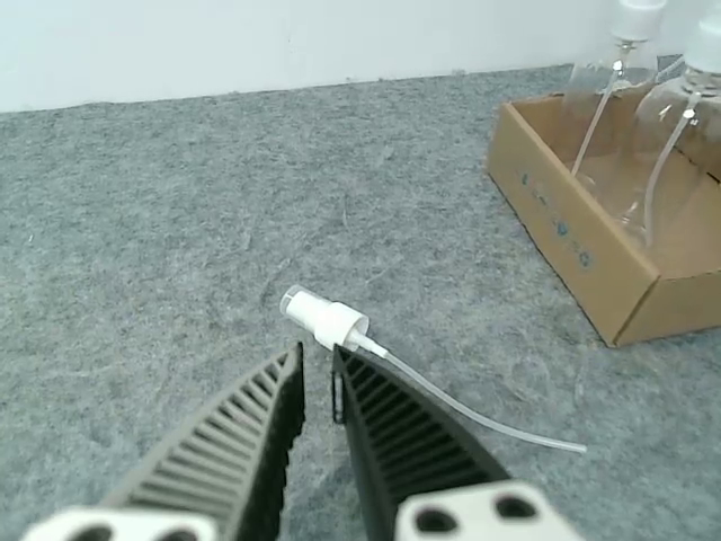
What's the camera depth reading for the grey worktop located at column 170, row 203?
A) 686 mm B) 361 mm
B

What's the camera depth reading for point column 653, row 496?
A) 217 mm B) 123 mm
A

What's the camera depth reading for point column 692, row 424?
A) 239 mm B) 96 mm C) 61 mm D) 151 mm
A

What's the camera depth reading for point column 237, row 158?
A) 269 mm B) 399 mm C) 181 mm
B

